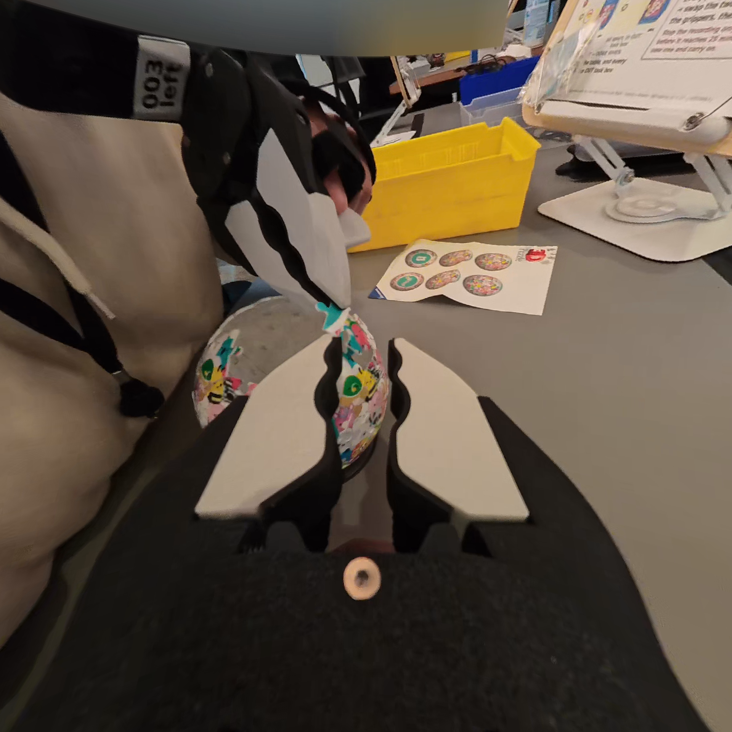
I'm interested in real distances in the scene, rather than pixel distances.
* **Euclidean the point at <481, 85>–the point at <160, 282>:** 58.6 inches
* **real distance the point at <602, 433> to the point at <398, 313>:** 9.0 inches
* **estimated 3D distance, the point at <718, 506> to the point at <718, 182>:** 13.6 inches
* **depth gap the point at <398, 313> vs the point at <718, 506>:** 7.7 inches
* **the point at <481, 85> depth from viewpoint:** 46.8 inches
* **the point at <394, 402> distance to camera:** 4.1 inches
